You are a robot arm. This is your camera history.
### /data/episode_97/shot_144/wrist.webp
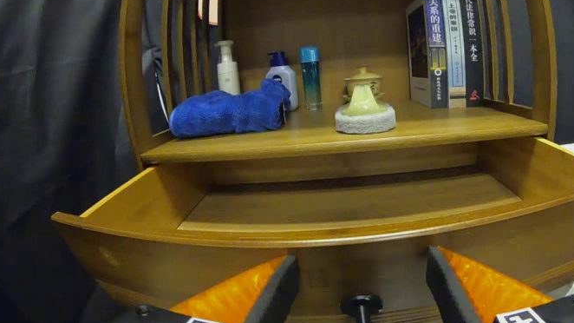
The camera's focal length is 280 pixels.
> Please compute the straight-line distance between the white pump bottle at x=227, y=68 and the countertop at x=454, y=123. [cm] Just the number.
46.5
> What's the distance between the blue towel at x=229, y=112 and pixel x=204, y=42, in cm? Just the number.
25.9
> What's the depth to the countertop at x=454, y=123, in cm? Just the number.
32.0
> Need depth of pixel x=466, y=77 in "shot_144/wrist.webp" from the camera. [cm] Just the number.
40.8
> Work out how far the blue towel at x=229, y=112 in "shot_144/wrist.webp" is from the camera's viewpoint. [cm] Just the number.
39.1
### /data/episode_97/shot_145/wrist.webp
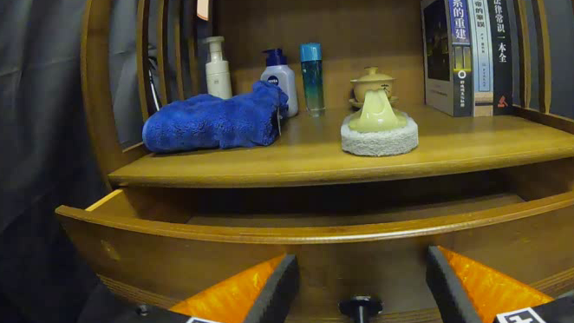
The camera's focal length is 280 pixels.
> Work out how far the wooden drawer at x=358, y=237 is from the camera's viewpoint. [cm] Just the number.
14.1
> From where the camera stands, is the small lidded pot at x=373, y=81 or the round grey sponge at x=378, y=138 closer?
round grey sponge
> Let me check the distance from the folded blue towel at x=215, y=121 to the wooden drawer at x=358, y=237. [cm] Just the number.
22.9
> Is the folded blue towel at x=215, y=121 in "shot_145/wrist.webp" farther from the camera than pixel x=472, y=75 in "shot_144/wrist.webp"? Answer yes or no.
no
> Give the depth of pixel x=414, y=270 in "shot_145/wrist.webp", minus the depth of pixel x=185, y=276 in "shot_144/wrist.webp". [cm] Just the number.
-3.1
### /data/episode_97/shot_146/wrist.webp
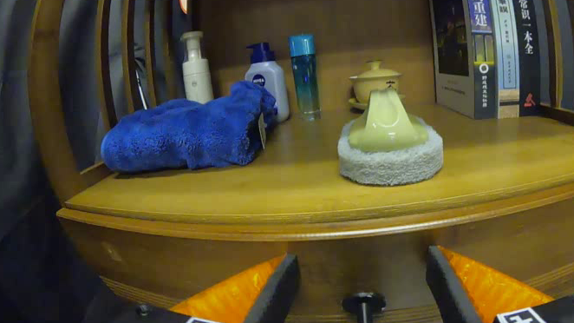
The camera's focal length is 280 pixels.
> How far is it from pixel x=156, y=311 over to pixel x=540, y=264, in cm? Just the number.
22.7
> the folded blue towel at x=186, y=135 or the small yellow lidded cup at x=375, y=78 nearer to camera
folded blue towel
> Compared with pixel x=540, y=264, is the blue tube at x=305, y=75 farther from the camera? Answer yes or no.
yes
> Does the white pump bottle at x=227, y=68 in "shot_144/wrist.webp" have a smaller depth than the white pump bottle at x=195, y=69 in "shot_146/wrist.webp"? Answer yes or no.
no
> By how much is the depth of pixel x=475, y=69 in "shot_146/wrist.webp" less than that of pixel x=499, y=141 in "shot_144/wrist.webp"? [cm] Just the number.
7.8
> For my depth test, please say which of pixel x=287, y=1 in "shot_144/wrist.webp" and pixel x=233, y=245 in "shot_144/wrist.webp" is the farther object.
pixel x=287, y=1 in "shot_144/wrist.webp"
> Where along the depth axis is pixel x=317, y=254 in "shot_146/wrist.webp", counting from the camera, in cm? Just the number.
14.9
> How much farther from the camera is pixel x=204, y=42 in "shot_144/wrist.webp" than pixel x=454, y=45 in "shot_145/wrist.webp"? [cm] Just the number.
19.9
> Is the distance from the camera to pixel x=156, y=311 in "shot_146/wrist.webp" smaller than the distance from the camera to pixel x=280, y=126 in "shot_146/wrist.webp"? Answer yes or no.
yes
